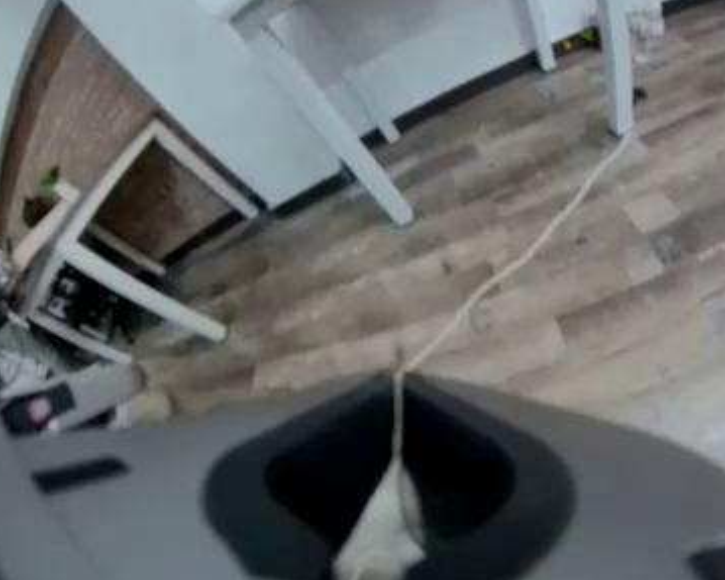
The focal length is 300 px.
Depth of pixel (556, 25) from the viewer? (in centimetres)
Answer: 74.4 cm, roughly.
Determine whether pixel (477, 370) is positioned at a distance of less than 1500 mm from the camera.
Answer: yes
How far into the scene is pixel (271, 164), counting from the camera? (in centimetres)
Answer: 120.2 cm from the camera.
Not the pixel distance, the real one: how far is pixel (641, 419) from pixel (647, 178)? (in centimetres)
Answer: Around 58.7 cm, point to point.
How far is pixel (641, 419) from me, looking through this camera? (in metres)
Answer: Pixel (641, 419) sits about 0.422 m away.
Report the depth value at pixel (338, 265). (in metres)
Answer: It's about 1.082 m away.
